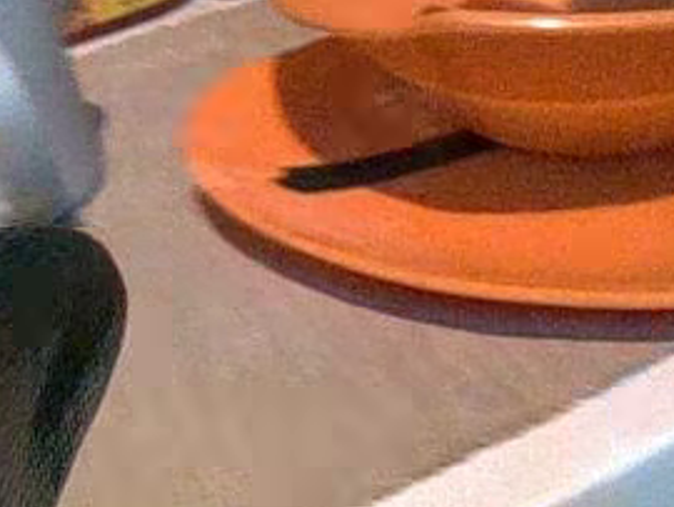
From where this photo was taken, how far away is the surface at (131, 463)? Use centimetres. 21.0 cm or so.
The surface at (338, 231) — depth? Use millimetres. It's roughly 252 mm from the lens.
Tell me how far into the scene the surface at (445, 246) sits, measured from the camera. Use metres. I'd say 0.242 m.
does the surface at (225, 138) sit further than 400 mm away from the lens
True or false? false
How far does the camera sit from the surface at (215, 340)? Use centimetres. The camera is 24.0 cm from the surface at (215, 340).
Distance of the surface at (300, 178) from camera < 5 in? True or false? false
